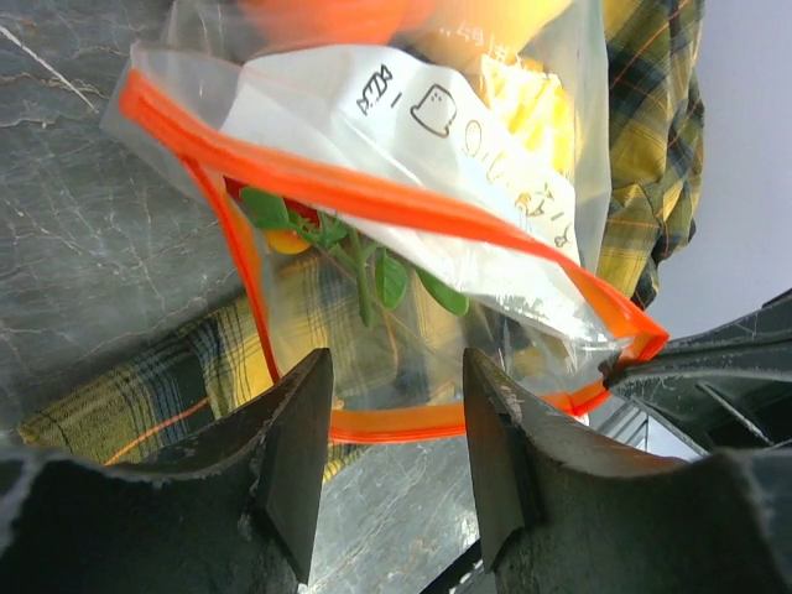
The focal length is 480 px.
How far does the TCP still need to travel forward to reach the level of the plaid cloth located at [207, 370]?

It's 0.7 inches.

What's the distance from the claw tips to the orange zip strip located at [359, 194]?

The orange zip strip located at [359, 194] is 2.7 inches away.

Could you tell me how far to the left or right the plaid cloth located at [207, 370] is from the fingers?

Should be 2.9 inches to the left.

